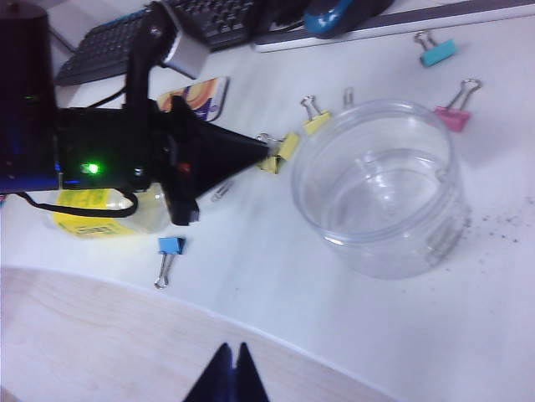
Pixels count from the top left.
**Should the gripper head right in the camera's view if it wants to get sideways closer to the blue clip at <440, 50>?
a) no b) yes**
b

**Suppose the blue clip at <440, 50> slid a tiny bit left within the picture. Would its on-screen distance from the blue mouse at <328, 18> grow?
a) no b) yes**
a

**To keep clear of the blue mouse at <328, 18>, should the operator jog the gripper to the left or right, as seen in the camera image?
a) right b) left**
b

